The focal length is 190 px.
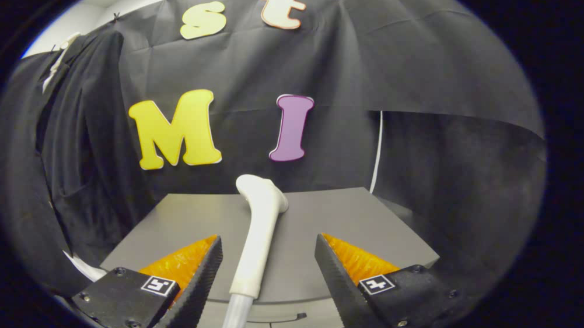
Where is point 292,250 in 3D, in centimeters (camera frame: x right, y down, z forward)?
(0.4, 15.1, 25.7)

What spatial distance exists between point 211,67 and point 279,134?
405 millimetres

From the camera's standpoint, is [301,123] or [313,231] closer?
[313,231]

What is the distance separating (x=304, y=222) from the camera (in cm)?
33.6

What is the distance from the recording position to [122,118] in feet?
0.762

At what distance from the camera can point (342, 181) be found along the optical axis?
2.710 ft

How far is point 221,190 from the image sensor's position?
0.717 meters

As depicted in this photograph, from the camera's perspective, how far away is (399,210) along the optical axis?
0.646m

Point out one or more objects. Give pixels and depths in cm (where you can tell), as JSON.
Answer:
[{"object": "white cable", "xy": [378, 150]}, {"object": "white garment steamer wand", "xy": [259, 232], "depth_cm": 23.7}, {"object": "black garment", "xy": [80, 150]}, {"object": "grey table", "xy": [348, 226], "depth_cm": 31.8}]

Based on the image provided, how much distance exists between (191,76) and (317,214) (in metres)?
0.663

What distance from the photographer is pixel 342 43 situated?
0.610m

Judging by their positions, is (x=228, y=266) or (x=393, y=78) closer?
(x=228, y=266)

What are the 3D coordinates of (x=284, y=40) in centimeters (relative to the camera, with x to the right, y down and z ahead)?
(-1.0, -55.6, 58.1)

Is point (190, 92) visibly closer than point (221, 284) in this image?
No

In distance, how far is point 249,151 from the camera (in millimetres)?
723

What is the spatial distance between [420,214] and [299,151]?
580 millimetres

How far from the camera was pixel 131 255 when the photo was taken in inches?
7.02

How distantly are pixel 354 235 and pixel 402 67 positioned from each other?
574mm
